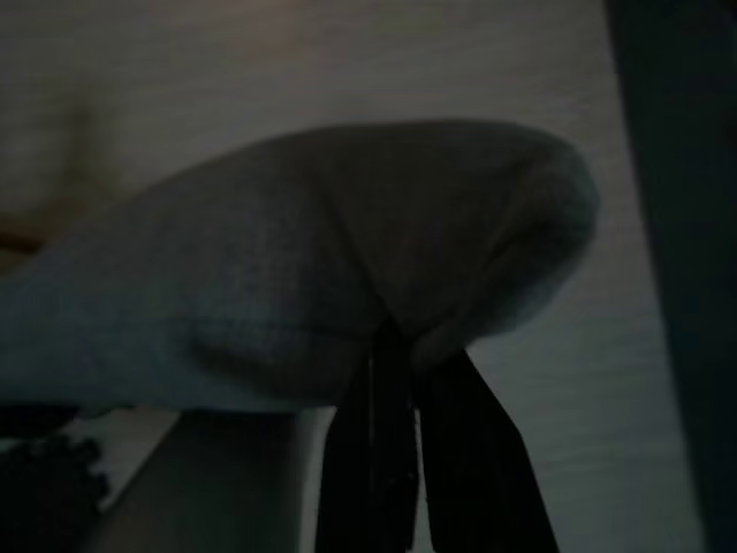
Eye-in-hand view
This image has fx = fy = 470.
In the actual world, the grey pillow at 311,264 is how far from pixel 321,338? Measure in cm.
Approx. 1.8 centimeters.
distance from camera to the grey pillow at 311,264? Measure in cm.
Approx. 11.3 centimeters.
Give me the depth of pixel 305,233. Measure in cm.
Approx. 11.7 centimeters.
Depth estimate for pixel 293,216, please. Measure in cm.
Approx. 12.2 centimeters.
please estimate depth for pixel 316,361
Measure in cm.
Approx. 10.9 centimeters.
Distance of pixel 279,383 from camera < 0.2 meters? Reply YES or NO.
YES.
